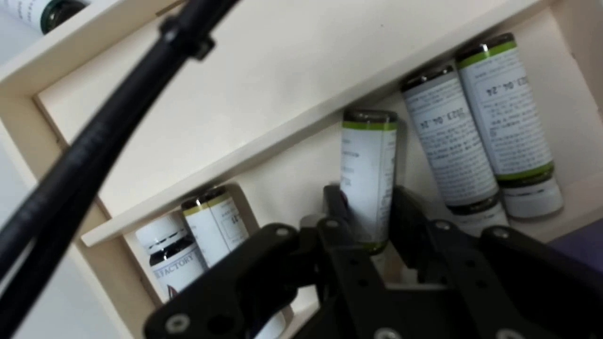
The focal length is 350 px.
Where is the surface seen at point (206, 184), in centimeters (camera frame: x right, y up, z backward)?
(-4.7, -0.6, -17.0)

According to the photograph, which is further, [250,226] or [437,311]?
[250,226]

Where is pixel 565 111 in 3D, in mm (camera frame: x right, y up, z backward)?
(123, 28, -162)

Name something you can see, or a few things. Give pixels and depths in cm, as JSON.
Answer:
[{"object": "bottle", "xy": [368, 174], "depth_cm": 15.1}]

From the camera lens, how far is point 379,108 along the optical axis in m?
0.167

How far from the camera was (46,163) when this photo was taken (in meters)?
0.170

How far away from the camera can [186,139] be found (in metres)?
0.179

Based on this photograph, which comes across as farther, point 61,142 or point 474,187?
point 61,142

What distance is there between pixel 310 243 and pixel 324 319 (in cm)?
4.0

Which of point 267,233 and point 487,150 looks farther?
point 487,150

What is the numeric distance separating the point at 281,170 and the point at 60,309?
0.154m

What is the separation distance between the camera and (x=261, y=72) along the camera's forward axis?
0.564 feet

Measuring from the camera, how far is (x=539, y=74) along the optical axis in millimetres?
161

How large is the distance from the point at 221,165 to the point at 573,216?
0.172 meters

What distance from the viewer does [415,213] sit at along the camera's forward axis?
141mm

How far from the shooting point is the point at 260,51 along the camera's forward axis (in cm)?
17.1

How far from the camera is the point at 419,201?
0.174 metres

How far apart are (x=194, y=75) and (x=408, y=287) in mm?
141
